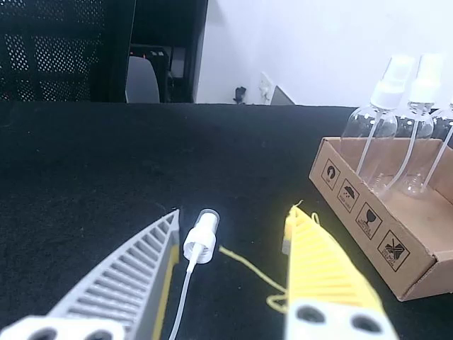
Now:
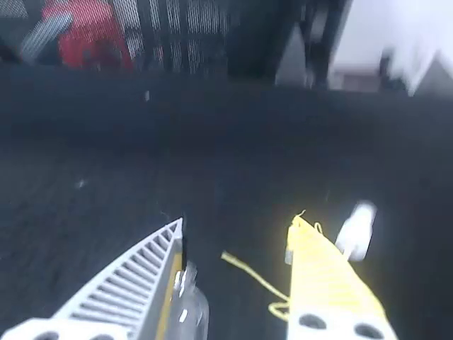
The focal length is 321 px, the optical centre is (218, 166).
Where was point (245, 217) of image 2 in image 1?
[84, 257]
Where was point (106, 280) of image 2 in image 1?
on the gripper
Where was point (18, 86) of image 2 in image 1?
out of view
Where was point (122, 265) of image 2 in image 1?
on the gripper
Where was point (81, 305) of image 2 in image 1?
on the gripper
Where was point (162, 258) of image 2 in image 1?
on the gripper
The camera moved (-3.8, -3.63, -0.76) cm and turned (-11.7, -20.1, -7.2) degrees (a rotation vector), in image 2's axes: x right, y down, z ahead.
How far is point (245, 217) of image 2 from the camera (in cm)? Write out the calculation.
In image 1: (84, 257)
Lens distortion: small
Corrected for the turn = (84, 257) rotated by (11.7, 20.1, 7.2) degrees = (201, 176)
Parallax in x = 201 - 245 = -44 px
Pixels from centre = 201 - 218 = -17 px
Depth = (focal length * move right - pixels from centre * move ahead) / parallax = (321 * (-3.8) - (-17) * (-0.76)) / (-44) = (-1219.8 - 12.92) / (-44) = -1232.72 / (-44) = 28.0 cm
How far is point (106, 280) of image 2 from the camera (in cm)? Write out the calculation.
In image 1: it moves with the camera, so can't triangulate
Depth ~ 8.6 cm
